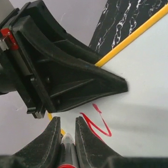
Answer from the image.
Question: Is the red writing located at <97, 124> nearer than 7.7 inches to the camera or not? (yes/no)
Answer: No

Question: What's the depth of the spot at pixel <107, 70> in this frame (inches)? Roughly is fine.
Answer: About 8 inches.

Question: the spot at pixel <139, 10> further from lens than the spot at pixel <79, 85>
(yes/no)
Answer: Yes

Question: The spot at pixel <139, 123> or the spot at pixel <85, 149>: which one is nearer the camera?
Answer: The spot at pixel <85, 149> sits closer.

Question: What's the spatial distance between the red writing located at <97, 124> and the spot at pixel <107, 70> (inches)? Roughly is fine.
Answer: Close to 3 inches.

